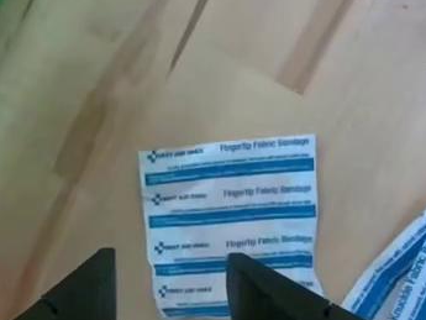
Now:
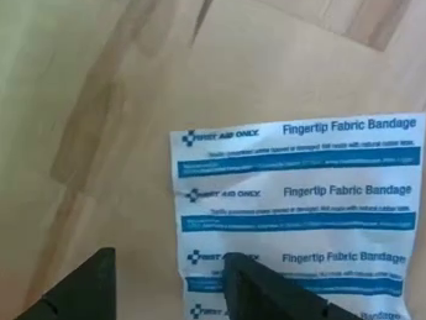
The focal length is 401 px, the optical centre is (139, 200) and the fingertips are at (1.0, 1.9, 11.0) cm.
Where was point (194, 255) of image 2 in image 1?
[159, 246]
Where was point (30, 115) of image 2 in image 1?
[40, 122]
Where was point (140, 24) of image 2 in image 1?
[129, 60]
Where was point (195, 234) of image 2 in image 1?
[160, 229]
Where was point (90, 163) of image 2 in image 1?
[84, 165]
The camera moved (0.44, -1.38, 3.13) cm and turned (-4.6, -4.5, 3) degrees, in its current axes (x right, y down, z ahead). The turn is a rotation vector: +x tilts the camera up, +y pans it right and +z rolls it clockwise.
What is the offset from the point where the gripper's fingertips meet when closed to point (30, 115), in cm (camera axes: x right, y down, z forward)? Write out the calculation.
Match in image 1: (40, 122)
Lens distortion: small
Corrected for the turn = (40, 122) rotated by (4.6, 4.5, -3) degrees = (67, 94)
Disparity in x = 67 − 30 = 37 px
Pixels from centre = 67 − 139 = -72 px
Depth = (focal length × move right − pixels from centre × move ahead) ÷ disparity = (401 × 0.44 − (-72) × 3.13) ÷ 37 = (176.44 − (-225.36)) ÷ 37 = 401.8 ÷ 37 = 10.9 cm
Right of the camera = (x − centre x) × depth ÷ focal length = (30 − 139) × 10.9 ÷ 401 = -3.0 cm
Down from the camera = (y − centre y) × depth ÷ focal length = (115 − 200) × 10.9 ÷ 401 = -2.3 cm
Offset = (right, down, depth) − fingertips = (-3.0, -2.3, 10.9) − (1.0, 1.9, 11.0) = (-4.0, -4.2, -0.1) cm
Between the fingers? no
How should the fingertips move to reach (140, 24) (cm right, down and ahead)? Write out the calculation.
Match in image 1: (129, 60)
Lens distortion: small, but the point shifts too little to triangulate reliably
Estimated depth ≈ 10.2 cm
Right of the camera = (x − centre x) × depth ÷ focal length = (140 − 139) × 10.2 ÷ 401 = 0.0 cm
Down from the camera = (y − centre y) × depth ÷ focal length = (24 − 200) × 10.2 ÷ 401 = -4.5 cm
Offset = (right, down, depth) − fingertips = (0.0, -4.5, 10.2) − (1.0, 1.9, 11.0) = (-1.0, -6.4, -0.8) cm
Between the fingers? no
